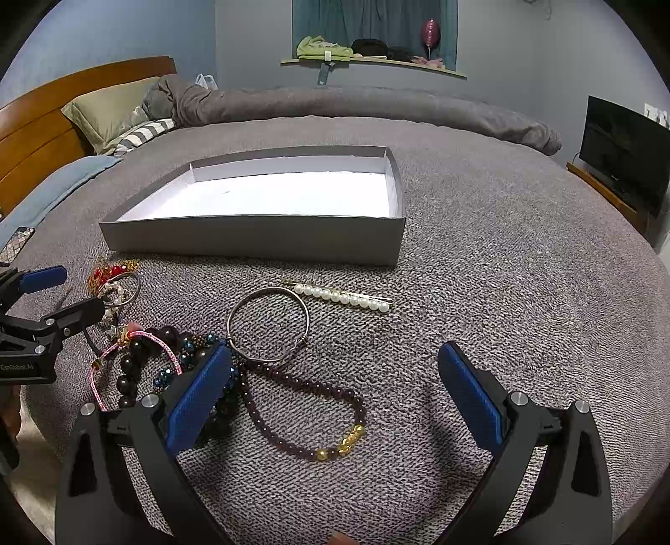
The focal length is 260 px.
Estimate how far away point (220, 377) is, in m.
0.094
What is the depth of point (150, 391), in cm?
12.2
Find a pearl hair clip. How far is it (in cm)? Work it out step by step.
Pixel: (329, 294)
Endpoints: (290, 286), (392, 306)
Apparent size = sqrt((392 - 290)**2 + (306 - 286)**2) = 104 px
Actual size ~ 6.1 cm
Depth = focal length * actual size / apparent size = 260 * 6.1 / 104 = 15.2 cm
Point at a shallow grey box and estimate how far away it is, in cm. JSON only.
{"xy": [182, 224], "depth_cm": 16.4}
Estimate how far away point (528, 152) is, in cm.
54.9
